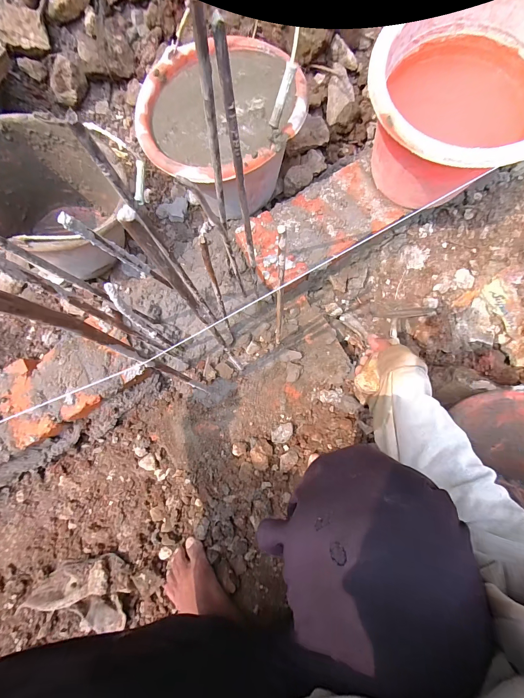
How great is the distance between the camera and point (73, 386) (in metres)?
0.553

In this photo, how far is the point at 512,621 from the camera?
191 mm

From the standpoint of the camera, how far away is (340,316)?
65.1 cm

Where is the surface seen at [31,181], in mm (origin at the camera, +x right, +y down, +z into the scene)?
(-478, -348, 615)

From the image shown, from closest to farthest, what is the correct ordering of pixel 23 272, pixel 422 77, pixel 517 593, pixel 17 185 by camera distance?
pixel 23 272
pixel 517 593
pixel 422 77
pixel 17 185

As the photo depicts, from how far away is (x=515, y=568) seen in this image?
0.782ft

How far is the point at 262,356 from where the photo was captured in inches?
24.35

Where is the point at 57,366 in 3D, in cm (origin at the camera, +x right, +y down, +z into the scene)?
(-38.6, 3.3, 56.0)

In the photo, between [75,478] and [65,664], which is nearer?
[65,664]

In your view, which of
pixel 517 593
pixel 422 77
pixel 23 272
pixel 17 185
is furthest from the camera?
pixel 17 185

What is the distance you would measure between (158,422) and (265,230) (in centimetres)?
44.6

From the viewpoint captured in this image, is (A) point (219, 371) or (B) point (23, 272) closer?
(B) point (23, 272)

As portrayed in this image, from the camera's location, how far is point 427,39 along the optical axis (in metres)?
0.470

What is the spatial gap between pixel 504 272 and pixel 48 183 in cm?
99.9

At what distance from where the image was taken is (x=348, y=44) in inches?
24.22

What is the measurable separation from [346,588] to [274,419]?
0.435m

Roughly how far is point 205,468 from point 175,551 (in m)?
0.153

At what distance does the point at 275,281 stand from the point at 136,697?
55.3 cm

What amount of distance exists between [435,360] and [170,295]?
583mm

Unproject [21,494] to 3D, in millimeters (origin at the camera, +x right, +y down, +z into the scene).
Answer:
(-496, 301, 611)

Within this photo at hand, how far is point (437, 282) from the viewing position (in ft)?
2.193

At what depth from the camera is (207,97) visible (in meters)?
0.208

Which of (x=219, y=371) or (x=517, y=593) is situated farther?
(x=219, y=371)
